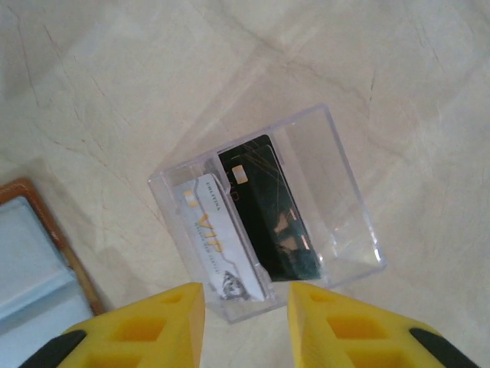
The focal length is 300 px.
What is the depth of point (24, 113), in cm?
20.7
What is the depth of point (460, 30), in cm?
23.7
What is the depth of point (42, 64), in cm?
20.6
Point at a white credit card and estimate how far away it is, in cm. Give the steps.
Location: (228, 266)
Opposite edges: (191, 180), (242, 298)
Apparent size = √((242 - 191)² + (298 - 180)²) = 129 px
Real size ≈ 8.5 cm
Depth = focal length × real size / apparent size = 300 × 8.5 / 129 = 19.8 cm
